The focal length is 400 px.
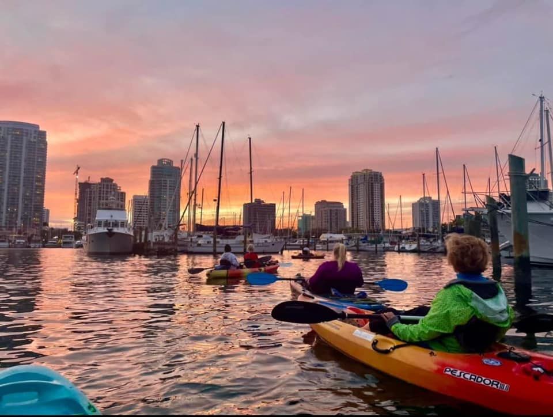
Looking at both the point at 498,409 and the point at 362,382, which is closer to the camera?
the point at 498,409

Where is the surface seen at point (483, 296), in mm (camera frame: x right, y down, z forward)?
(2196, 938, 4273)

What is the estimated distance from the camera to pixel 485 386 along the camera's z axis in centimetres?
405

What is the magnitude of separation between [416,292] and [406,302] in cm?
284

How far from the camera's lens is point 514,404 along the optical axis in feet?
12.5

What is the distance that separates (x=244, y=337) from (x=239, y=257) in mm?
39227

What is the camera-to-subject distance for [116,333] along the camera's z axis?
784 centimetres

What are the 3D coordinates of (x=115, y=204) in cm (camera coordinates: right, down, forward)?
(-2310, -54, 5781)

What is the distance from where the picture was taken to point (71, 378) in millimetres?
5328

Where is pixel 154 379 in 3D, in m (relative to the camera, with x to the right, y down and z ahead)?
(-1.62, 2.27, 5.33)

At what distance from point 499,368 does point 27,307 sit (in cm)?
1115

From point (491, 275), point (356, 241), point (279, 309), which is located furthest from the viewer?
point (356, 241)

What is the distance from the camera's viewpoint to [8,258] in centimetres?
4291

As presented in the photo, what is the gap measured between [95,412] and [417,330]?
11.6ft

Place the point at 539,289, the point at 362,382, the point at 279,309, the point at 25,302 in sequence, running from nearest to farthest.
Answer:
the point at 362,382 < the point at 279,309 < the point at 25,302 < the point at 539,289

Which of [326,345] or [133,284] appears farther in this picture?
[133,284]

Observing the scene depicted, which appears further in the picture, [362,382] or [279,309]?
[279,309]

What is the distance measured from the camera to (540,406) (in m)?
3.63

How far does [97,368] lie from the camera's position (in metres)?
5.75

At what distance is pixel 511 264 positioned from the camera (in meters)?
34.3

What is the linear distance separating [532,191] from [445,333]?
2701 centimetres

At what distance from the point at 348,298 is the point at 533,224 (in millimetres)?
23236

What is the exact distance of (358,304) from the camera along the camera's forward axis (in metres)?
7.53
